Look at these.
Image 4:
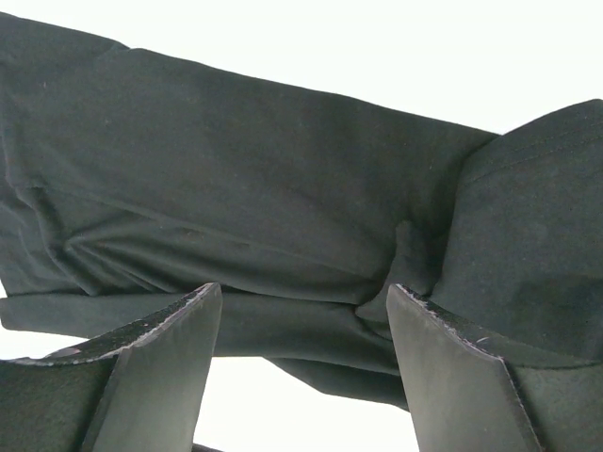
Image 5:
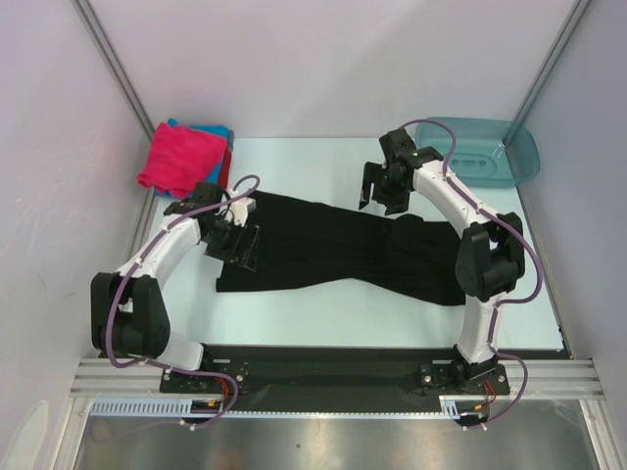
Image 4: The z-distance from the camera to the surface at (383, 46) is 8.2 in.
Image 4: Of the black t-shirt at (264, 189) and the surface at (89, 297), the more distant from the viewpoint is the surface at (89, 297).
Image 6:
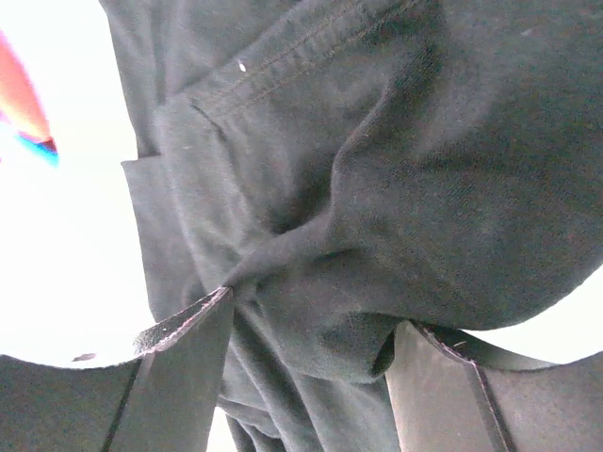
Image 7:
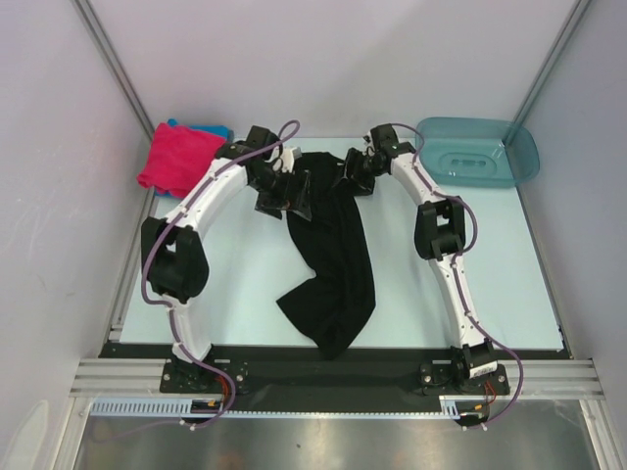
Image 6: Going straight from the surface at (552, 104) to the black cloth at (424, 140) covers 1.3 in.
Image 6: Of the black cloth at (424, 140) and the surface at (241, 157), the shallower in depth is the black cloth at (424, 140).
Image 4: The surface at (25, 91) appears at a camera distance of 10.7 in.
